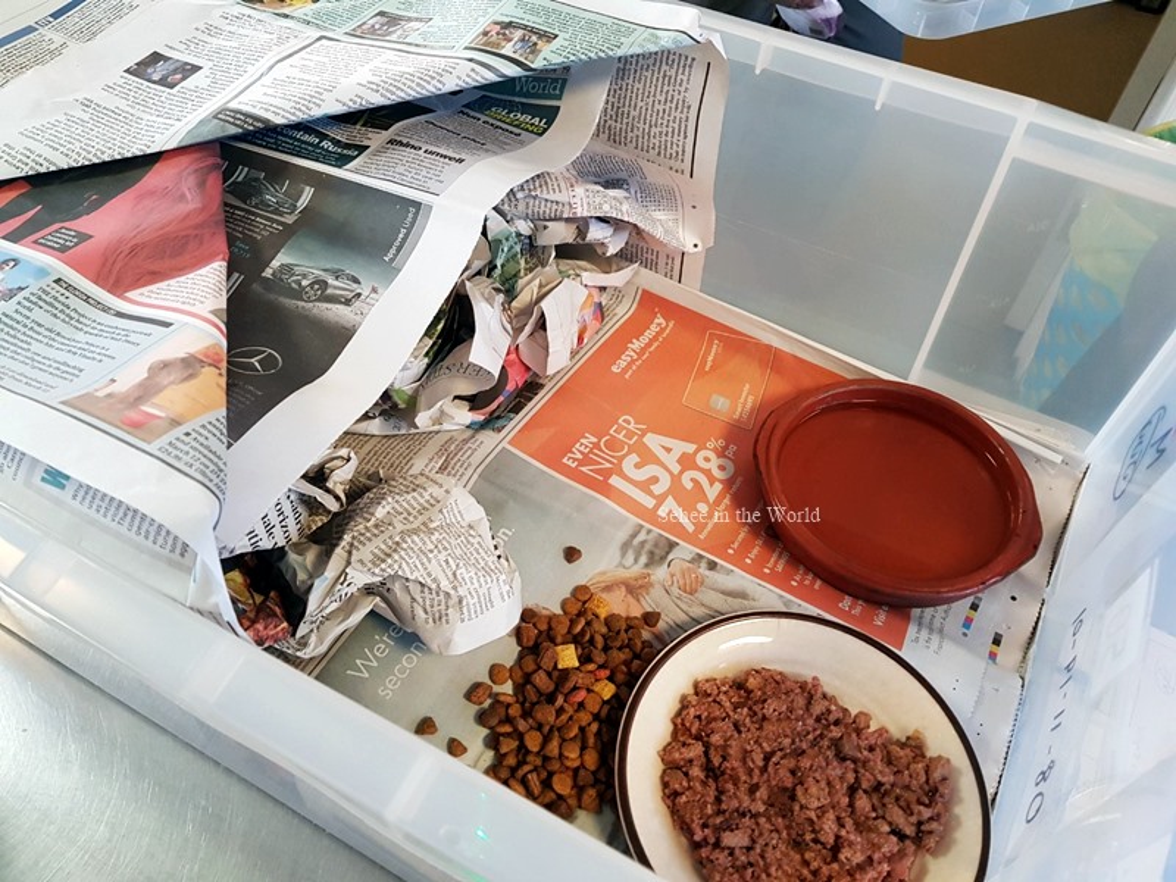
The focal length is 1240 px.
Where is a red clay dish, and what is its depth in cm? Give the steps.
Position in the image: (894, 491)
Edge pixels: (756, 438), (1038, 544)
Size in pixels = √((1038 − 756)² + (544 − 438)²) = 301 px
True size ≈ 15.7 cm
Distance from the camera = focal length × true size ÷ size in pixels = 1240 × 15.7 ÷ 301 = 64.7 cm
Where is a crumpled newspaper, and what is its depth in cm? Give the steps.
Position in the image: (404, 569)
Edge pixels: (287, 575), (510, 560)
Size in pixels = √((510 − 287)² + (575 − 560)²) = 224 px
True size ≈ 10.0 cm
Distance from the camera = focal length × true size ÷ size in pixels = 1240 × 10.0 ÷ 224 = 55.4 cm
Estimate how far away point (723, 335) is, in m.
0.73
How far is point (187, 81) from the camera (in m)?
0.59
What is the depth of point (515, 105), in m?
0.63
